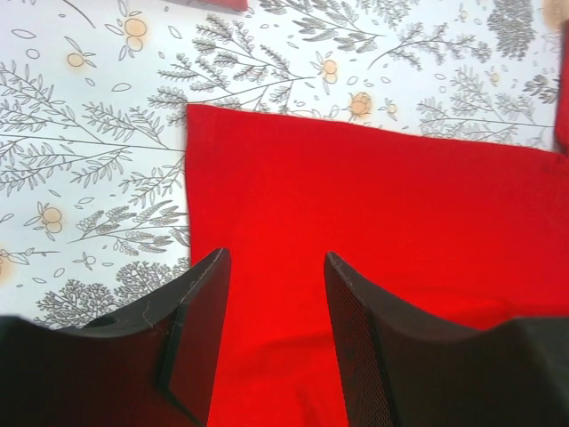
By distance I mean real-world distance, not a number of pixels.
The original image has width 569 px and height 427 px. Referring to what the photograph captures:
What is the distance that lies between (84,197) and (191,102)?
0.094 m

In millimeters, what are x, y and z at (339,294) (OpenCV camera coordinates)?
(20, 26, 115)

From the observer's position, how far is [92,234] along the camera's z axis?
22.7cm

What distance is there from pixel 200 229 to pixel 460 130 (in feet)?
0.803

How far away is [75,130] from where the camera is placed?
0.217m

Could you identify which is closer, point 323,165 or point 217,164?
point 217,164

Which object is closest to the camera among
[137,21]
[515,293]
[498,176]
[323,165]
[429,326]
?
[429,326]

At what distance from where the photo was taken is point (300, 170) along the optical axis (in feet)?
0.879

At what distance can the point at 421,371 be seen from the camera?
0.168ft

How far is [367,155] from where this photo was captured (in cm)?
28.4

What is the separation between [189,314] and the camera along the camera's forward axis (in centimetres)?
8.8

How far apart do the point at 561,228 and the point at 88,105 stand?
45.7 cm

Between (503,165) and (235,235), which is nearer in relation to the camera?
(235,235)

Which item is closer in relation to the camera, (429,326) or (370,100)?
(429,326)

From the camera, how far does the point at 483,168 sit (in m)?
0.325

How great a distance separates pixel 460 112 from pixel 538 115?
100 millimetres

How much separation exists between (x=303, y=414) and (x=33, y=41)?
0.331 meters

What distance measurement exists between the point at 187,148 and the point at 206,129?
19 mm

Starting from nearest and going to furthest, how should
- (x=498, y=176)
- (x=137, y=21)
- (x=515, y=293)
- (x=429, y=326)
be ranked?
(x=429, y=326)
(x=137, y=21)
(x=498, y=176)
(x=515, y=293)

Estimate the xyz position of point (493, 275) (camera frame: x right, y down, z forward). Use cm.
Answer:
(21.6, 5.8, 34.4)

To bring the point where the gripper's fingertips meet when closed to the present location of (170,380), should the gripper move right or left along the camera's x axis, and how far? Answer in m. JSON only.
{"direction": "left", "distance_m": 0.021}

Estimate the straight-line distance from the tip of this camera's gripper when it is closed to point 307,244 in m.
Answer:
0.130

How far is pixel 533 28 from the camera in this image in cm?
32.6

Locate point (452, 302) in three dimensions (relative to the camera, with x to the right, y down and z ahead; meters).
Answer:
(0.168, 0.082, 0.331)

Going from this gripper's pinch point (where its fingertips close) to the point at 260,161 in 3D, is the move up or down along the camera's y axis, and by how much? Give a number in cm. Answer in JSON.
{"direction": "up", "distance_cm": 5.9}

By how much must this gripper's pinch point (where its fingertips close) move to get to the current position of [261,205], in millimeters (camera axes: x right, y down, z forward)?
(-10, -26, 112)

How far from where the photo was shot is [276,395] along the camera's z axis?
0.932ft
